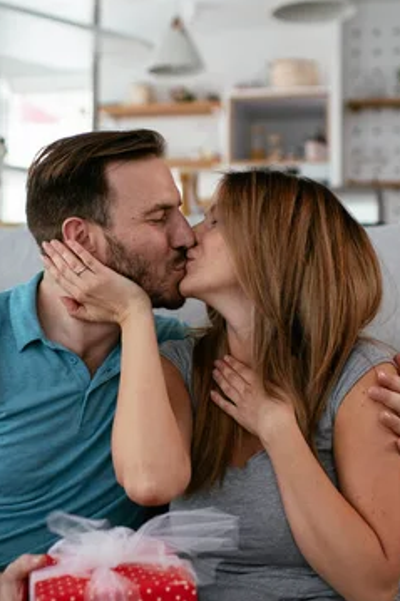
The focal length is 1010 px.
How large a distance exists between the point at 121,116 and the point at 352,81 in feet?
6.41

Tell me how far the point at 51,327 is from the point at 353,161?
6.72 meters

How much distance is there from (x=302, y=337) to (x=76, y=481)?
0.39 m

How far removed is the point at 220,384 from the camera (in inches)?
56.3

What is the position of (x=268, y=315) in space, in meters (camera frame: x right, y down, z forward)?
(0.10, 0.02, 1.42)

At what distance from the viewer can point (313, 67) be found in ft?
26.0

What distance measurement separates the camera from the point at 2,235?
105 inches

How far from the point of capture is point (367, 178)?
26.3ft

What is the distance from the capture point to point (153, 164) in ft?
5.32

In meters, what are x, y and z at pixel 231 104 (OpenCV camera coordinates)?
(0.24, -1.51, 7.83)

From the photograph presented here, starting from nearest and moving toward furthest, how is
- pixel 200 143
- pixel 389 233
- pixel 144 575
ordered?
pixel 144 575 < pixel 389 233 < pixel 200 143

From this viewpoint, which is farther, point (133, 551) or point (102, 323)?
point (102, 323)

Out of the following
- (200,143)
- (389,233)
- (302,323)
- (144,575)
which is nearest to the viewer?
(144,575)

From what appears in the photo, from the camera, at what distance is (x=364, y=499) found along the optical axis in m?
1.30

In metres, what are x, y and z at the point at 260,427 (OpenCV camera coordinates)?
(0.08, 0.17, 1.35)

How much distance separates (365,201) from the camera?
20.1 feet

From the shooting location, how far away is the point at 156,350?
1.41 m

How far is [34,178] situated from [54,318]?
24 cm

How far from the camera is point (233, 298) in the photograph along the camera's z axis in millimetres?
1480

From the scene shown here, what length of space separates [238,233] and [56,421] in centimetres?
38

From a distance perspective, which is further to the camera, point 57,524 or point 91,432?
point 91,432

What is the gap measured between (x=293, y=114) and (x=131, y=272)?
6.94 m
